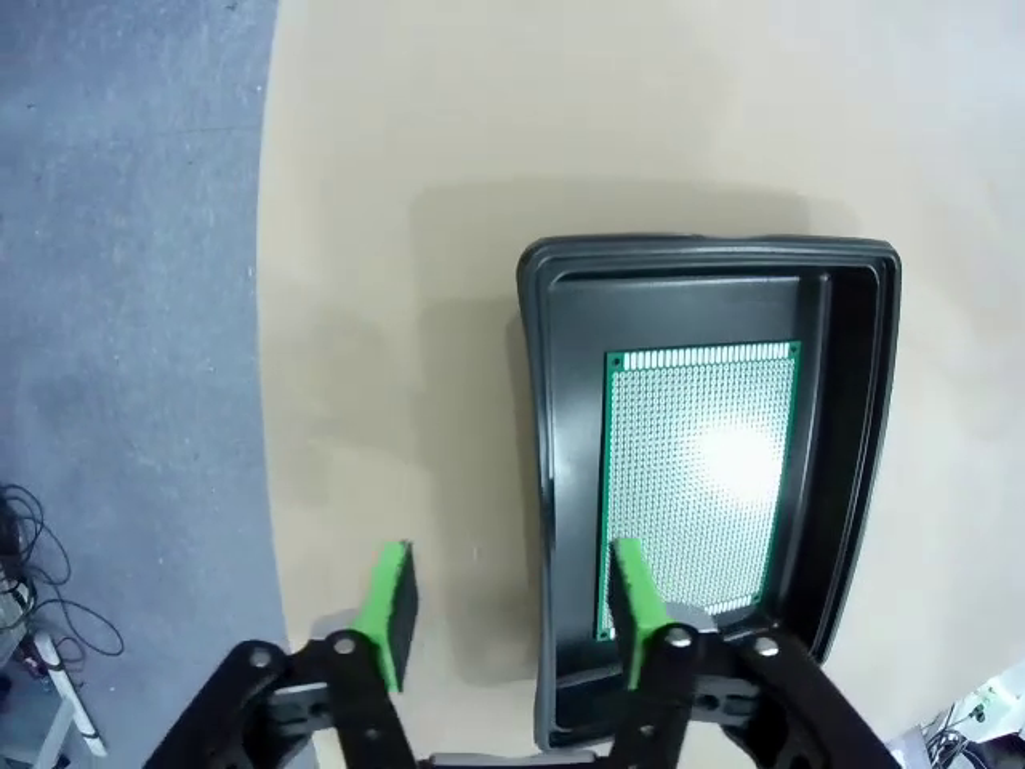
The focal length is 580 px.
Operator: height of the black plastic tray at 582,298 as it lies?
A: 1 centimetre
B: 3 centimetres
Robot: B
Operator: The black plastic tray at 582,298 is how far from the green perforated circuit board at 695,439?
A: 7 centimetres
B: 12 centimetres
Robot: A
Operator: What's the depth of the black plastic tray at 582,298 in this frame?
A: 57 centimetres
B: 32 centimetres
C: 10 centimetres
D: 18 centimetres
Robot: D
